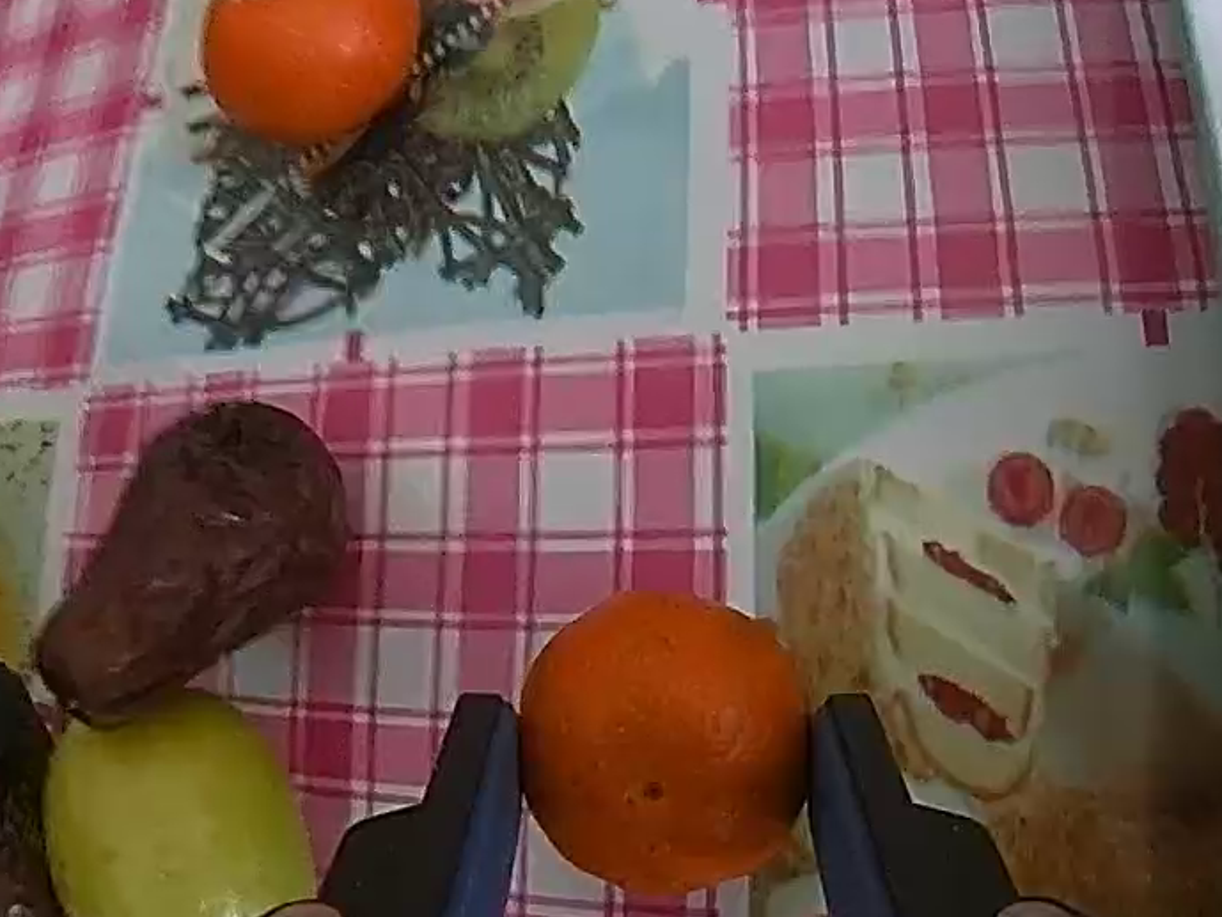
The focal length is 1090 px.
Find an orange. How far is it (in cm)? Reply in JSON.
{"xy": [662, 713], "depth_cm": 11.5}
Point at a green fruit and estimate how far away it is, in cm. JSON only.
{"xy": [171, 809], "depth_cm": 12.5}
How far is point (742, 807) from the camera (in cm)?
11.4
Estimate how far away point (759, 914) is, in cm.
13.6
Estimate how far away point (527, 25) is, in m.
0.179
